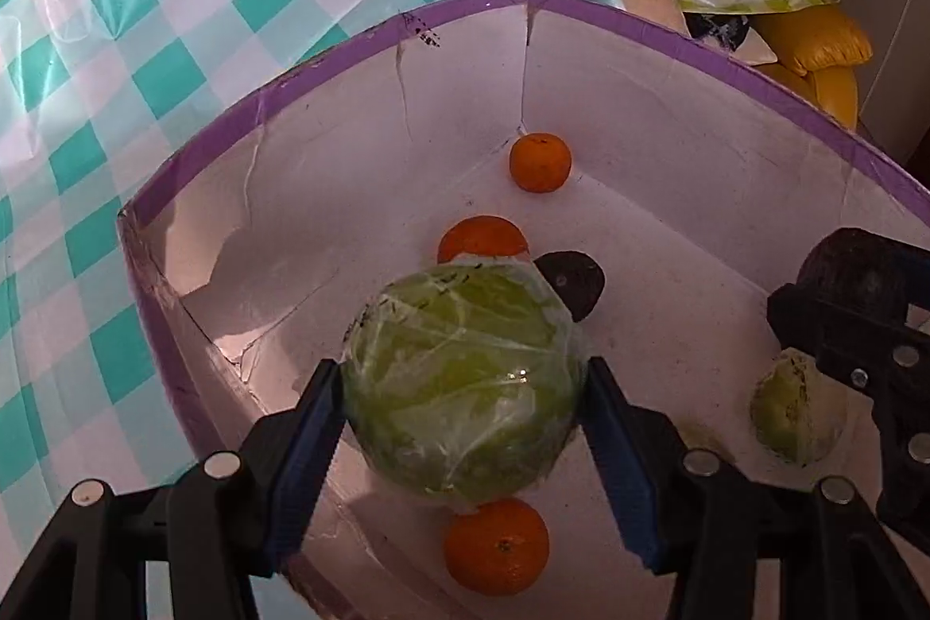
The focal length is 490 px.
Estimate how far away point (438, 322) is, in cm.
9.9
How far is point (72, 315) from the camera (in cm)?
24.2
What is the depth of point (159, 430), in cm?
20.4
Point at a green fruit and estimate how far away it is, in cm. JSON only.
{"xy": [459, 365], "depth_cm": 9.3}
